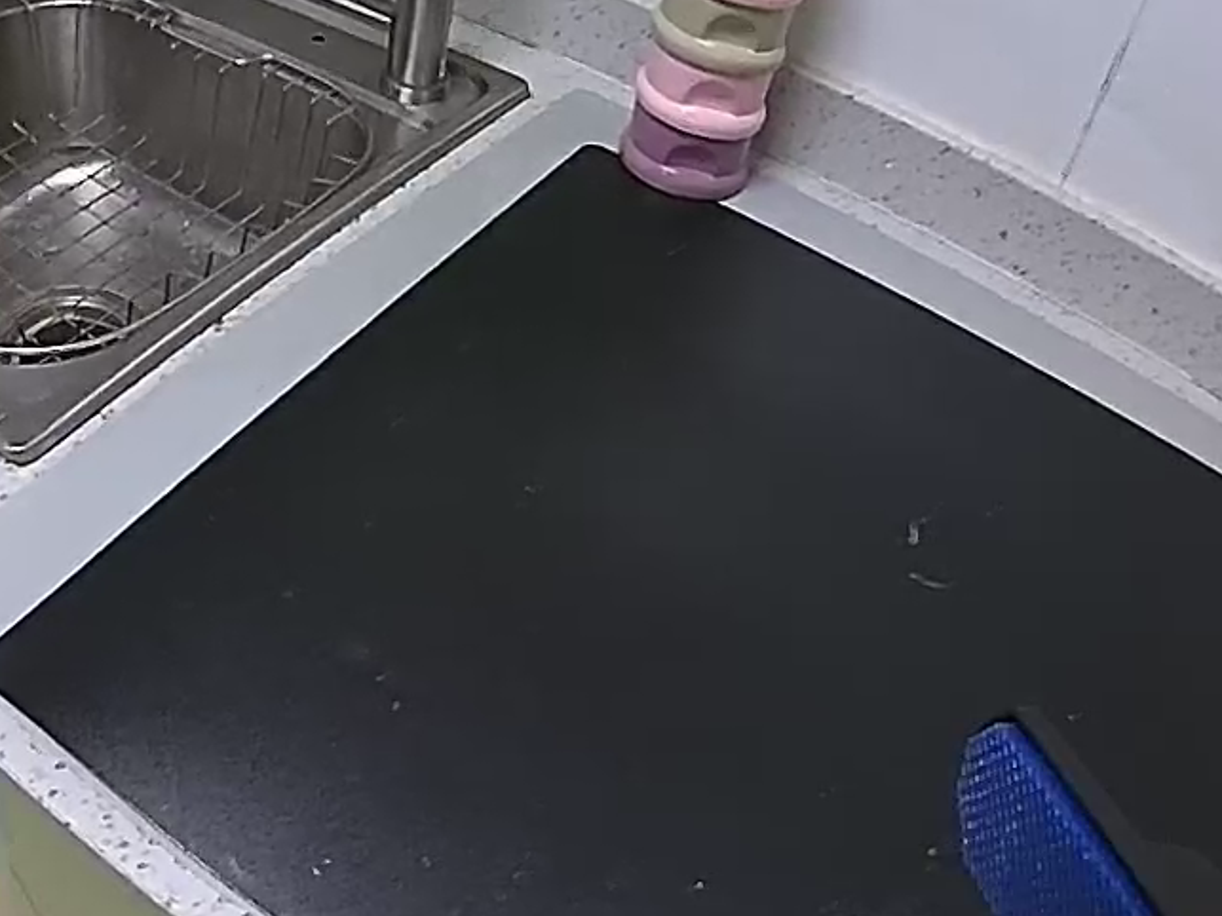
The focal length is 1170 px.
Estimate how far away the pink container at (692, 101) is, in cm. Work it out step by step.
Physical size ≈ 7.2 cm
Opposite edges: (636, 83), (765, 113)
Size in pixels = sqrt((765 - 636)^2 + (113 - 83)^2) = 132 px
Depth = focal length * physical size / size in pixels = 1170 * 7.2 / 132 = 63.8 cm
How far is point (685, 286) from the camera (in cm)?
58.3
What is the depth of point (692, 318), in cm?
56.8
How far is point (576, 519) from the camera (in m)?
0.467
